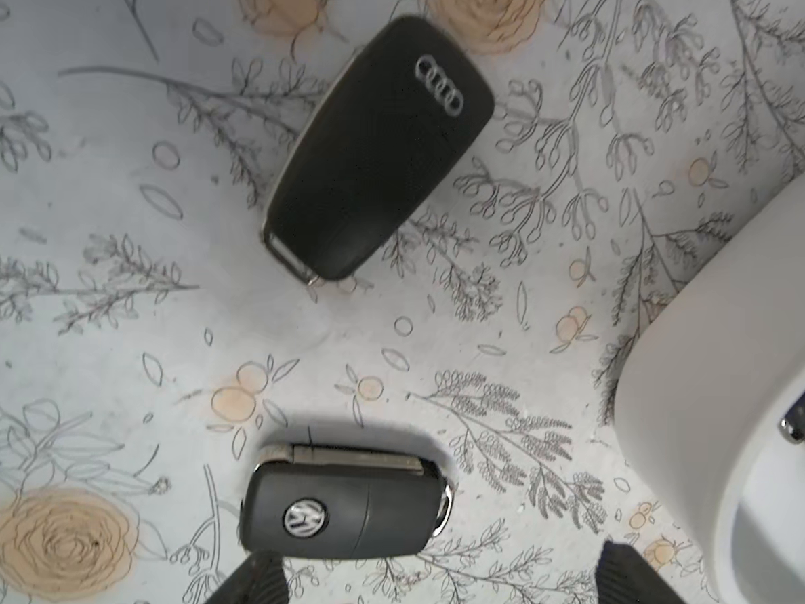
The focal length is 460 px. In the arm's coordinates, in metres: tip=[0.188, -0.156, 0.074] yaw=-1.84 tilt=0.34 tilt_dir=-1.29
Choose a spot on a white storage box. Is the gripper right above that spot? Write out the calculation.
White storage box: at (690, 390)
Where the gripper would land: (377, 406)
Error right in the picture ≈ 0.086 m
Error up in the picture ≈ 0.014 m
Picture right, in the arm's axes = (cos(yaw), sin(yaw)) = (cos(-1.84), sin(-1.84)) = (-0.266, -0.964)
Picture up, in the arm's axes = (-sin(yaw), cos(yaw)) = (0.964, -0.266)
Move = error right · picture right + error up · picture up = 0.086 · (-0.266, -0.964) + 0.014 · (0.964, -0.266) = (-0.009, -0.087) m
Goal = tip + move = (0.188, -0.156) + (-0.009, -0.087) = (0.179, -0.243) m
Length of the move = √((-0.009)² + (-0.087)²) = 0.087 m
Lined up (within 0.02 m)? 0.087 ≥ 0.02, so no
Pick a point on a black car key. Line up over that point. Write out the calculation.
Black car key: at (347, 509)
Where the gripper would land: (377, 406)
Error right in the picture ≈ -0.013 m
Error up in the picture ≈ -0.024 m
Picture right, in the arm's axes = (cos(yaw), sin(yaw)) = (cos(-1.84), sin(-1.84)) = (-0.266, -0.964)
Picture up, in the arm's axes = (-sin(yaw), cos(yaw)) = (0.964, -0.266)
Move = error right · picture right + error up · picture up = -0.013 · (-0.266, -0.964) + (-0.024) · (0.964, -0.266) = (-0.020, 0.019) m
Goal = tip + move = (0.188, -0.156) + (-0.020, 0.019) = (0.168, -0.137) m
Length of the move = √((-0.020)² + 0.019²) = 0.028 m
Lined up to begin with (within 0.02 m)? 0.028 ≥ 0.02, so no
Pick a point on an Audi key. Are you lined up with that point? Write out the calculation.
Audi key: at (380, 144)
Where the gripper would land: (377, 406)
Error right in the picture ≈ 0.000 m
Error up in the picture ≈ 0.079 m
Picture right, in the arm's axes = (cos(yaw), sin(yaw)) = (cos(-1.84), sin(-1.84)) = (-0.266, -0.964)
Picture up, in the arm's axes = (-sin(yaw), cos(yaw)) = (0.964, -0.266)
Move = error right · picture right + error up · picture up = 0.000 · (-0.266, -0.964) + 0.079 · (0.964, -0.266) = (0.076, -0.021) m
Goal = tip + move = (0.188, -0.156) + (0.076, -0.021) = (0.264, -0.177) m
Length of the move = √(0.076² + (-0.021)²) = 0.079 m
Lined up (within 0.02 m)? 0.079 ≥ 0.02, so no
